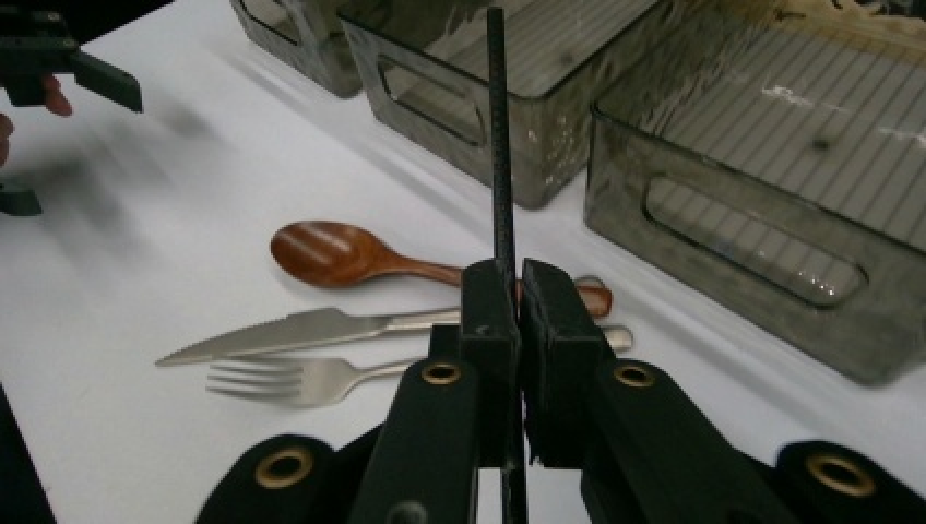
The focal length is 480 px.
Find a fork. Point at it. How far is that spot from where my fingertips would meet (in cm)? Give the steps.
Where the fingertips would meet: pixel (499, 289), depth ≈ 11.2 cm
Fork: pixel (271, 378), depth ≈ 23.1 cm
Ahead = object depth - fingertip depth = 23.1 - 11.2 = 11.9 cm
Right of the fingertips ≈ -10.2 cm
Down from the fingertips ≈ 5.1 cm
Distance = √(ahead² + right² + down²) = √(11.9² + (-10.2)² + 5.1²) = 16.5 cm
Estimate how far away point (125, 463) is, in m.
0.219
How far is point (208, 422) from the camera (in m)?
0.224
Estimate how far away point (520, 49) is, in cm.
36.2
